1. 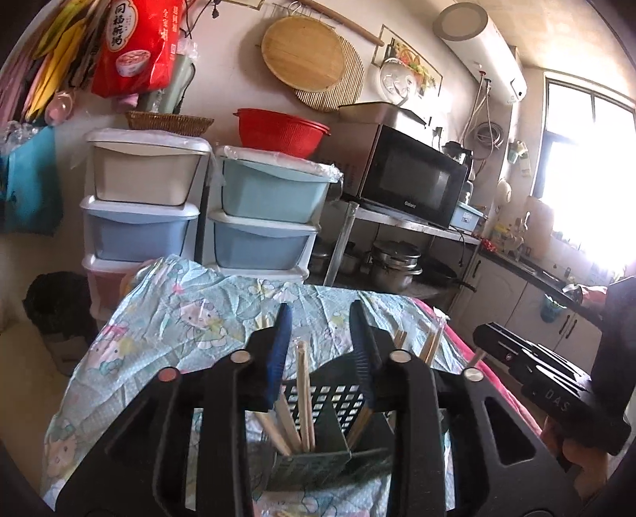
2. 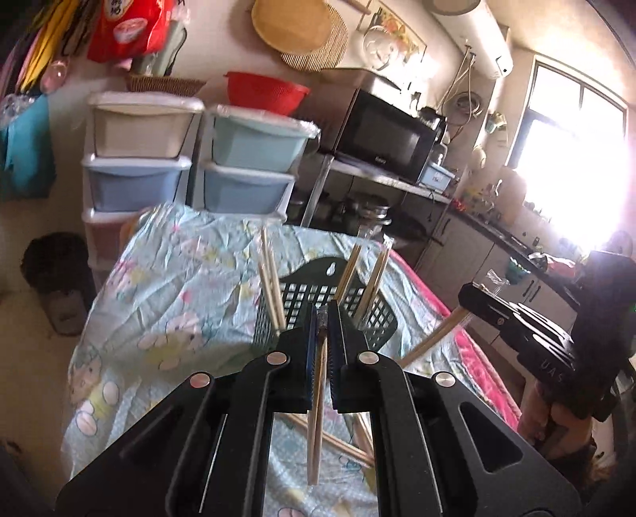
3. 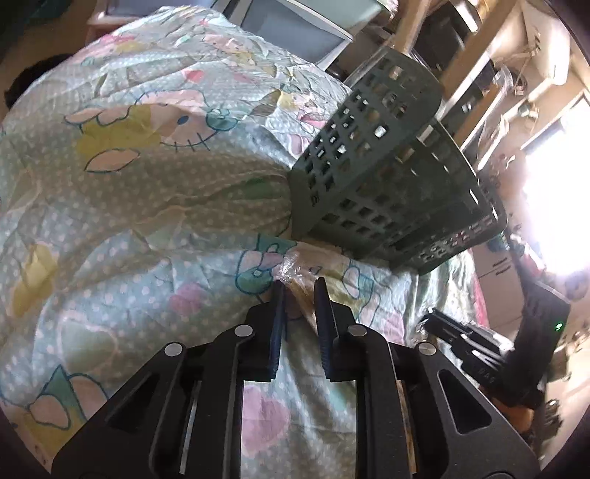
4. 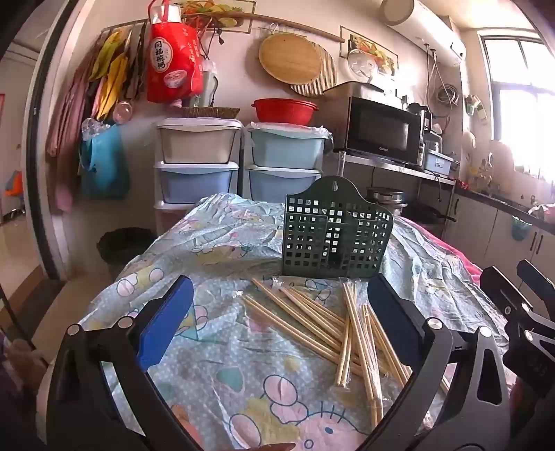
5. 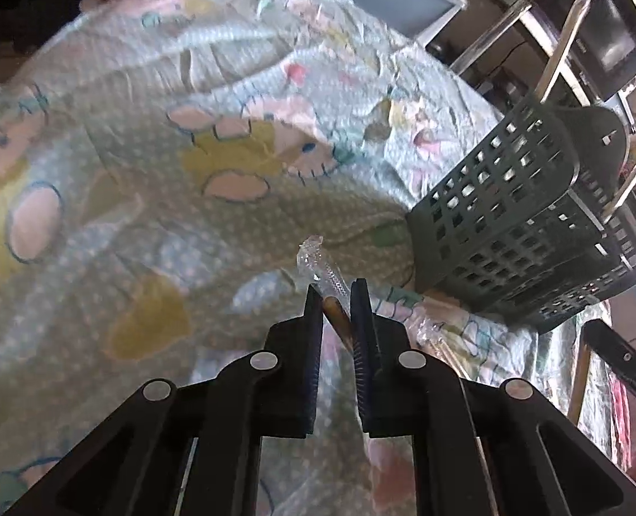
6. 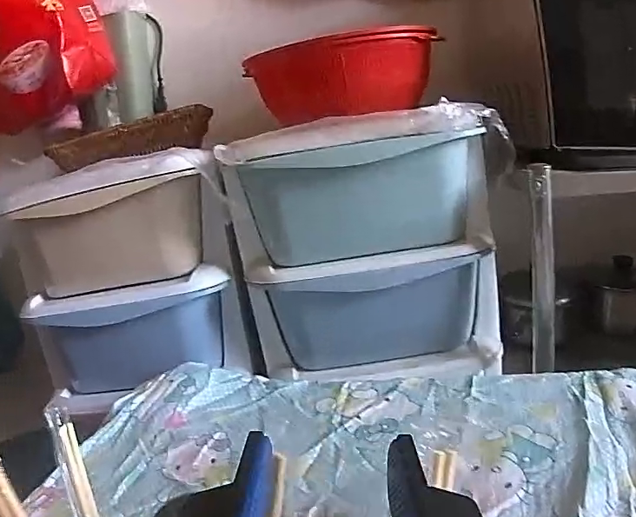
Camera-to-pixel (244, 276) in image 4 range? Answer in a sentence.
The camera is 0.321 m from pixel (244, 276) in image 4.
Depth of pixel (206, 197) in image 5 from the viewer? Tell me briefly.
Estimated at 0.148 m.
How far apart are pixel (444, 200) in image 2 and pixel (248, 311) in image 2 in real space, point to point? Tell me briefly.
About 1.501 m apart.
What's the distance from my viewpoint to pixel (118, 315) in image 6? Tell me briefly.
Looks like 0.709 m.
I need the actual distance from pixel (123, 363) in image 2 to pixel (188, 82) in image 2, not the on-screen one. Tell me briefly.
About 0.678 m.
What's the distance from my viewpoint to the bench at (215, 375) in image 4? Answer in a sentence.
The depth is 0.156 m.
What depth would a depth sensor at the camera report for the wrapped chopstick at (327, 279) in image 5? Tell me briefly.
Around 0.141 m.
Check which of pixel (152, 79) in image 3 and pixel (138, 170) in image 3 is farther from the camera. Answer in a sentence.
It's pixel (152, 79) in image 3.
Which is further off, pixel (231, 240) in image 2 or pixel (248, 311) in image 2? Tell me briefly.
pixel (231, 240) in image 2
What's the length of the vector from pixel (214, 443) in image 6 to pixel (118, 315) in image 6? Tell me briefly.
Approximately 0.278 m.
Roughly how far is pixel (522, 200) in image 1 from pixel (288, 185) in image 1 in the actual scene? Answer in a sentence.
My estimate is 1.960 m.
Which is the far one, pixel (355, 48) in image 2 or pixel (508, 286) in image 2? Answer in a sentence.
The farther one is pixel (508, 286) in image 2.
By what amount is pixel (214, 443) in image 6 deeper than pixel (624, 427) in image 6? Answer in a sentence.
That's about 0.104 m.
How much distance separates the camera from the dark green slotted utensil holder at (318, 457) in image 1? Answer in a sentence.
It's roughly 0.142 m from the lens.
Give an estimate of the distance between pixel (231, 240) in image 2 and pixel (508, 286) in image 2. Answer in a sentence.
My estimate is 1.591 m.
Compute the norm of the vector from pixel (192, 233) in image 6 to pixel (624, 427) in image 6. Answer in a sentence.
It comes to 0.595 m.
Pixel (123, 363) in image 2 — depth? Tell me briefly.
Roughly 0.218 m from the viewpoint.
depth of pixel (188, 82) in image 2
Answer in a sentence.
I'd estimate 0.485 m.
